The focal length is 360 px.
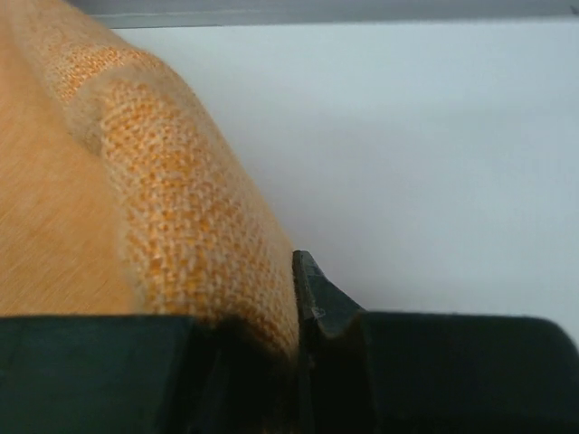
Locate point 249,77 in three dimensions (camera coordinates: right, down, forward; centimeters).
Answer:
(-3.2, -11.5, 29.7)

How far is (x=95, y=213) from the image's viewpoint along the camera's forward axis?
19.5cm

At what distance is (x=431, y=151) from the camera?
282mm

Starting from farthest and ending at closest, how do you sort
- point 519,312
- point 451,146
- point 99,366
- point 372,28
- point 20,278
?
point 372,28 → point 451,146 → point 519,312 → point 20,278 → point 99,366

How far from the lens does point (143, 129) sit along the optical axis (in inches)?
3.33

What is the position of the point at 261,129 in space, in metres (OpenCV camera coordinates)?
(-0.020, -0.068, 0.284)

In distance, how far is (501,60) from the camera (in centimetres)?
30.7

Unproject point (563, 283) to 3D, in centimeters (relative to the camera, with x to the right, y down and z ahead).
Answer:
(19.9, 5.0, 25.5)

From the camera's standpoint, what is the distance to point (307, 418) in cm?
7.6

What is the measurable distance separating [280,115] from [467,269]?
0.184m

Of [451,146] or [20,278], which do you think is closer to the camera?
[20,278]

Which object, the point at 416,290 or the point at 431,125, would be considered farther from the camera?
the point at 431,125

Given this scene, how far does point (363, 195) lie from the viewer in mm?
271

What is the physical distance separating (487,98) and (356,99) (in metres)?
0.110

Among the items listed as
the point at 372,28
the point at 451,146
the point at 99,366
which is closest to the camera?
the point at 99,366

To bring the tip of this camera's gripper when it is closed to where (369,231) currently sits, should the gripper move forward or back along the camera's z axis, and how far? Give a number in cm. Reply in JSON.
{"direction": "forward", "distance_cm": 11.4}

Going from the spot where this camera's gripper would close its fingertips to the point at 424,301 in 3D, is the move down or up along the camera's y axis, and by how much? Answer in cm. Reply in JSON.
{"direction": "down", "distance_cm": 4.2}

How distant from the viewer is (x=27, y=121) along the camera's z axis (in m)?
0.201

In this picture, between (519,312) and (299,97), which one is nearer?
(519,312)

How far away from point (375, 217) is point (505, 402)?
242 mm

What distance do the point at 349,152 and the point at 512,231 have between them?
0.135 meters

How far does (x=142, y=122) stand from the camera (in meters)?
0.086

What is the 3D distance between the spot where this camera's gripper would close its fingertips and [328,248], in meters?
0.115

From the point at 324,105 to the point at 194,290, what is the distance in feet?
0.830

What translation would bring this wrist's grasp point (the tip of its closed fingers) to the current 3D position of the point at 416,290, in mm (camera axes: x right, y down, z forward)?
(93, 35, 102)

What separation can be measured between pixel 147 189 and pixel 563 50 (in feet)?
1.263

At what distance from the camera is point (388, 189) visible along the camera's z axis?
0.893 feet
